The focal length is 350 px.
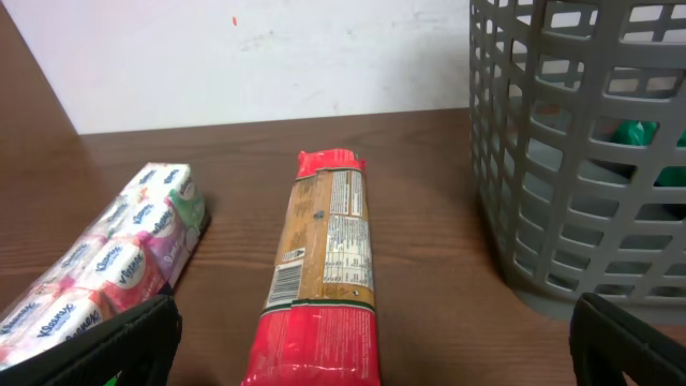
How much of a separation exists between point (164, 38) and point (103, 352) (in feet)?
2.042

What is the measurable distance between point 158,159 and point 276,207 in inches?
10.34

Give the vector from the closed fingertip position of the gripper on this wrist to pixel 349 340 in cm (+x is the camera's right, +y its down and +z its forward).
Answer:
(0.4, 6.6, 14.2)

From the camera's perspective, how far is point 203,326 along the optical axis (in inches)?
11.35

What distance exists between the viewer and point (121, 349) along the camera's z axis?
73 millimetres

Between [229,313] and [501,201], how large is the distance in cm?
24.4

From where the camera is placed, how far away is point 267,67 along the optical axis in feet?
1.907

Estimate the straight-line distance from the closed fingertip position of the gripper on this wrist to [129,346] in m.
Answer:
0.051

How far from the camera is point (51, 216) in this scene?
0.443 m

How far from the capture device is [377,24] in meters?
0.535

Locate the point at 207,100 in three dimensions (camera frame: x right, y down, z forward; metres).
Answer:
(-0.248, -0.167, 0.620)

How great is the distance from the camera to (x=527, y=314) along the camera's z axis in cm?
8.9

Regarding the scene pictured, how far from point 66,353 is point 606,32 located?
0.200 metres

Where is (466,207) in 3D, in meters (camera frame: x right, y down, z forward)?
(0.134, 0.015, 0.386)

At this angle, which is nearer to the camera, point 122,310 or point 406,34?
point 122,310

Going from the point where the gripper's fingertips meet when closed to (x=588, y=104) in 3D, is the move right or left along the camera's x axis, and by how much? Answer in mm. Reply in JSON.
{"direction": "right", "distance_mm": 115}

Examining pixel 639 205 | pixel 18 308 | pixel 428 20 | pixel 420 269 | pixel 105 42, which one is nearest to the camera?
pixel 639 205

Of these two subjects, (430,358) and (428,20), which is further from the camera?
(428,20)

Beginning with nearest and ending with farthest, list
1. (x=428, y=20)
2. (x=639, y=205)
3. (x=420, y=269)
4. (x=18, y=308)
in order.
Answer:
(x=639, y=205) → (x=18, y=308) → (x=420, y=269) → (x=428, y=20)

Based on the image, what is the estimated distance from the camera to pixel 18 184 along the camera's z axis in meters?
0.522

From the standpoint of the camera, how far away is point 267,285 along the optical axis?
12.54 inches

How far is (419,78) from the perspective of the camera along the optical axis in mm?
583

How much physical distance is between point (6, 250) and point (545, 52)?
549 millimetres

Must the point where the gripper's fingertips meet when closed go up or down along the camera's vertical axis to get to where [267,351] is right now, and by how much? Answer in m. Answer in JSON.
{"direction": "down", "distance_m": 0.074}

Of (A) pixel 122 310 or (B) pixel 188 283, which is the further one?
(B) pixel 188 283

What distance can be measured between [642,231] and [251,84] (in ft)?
1.851

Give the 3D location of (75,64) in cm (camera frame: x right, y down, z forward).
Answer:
(-46.8, -22.3, 59.6)
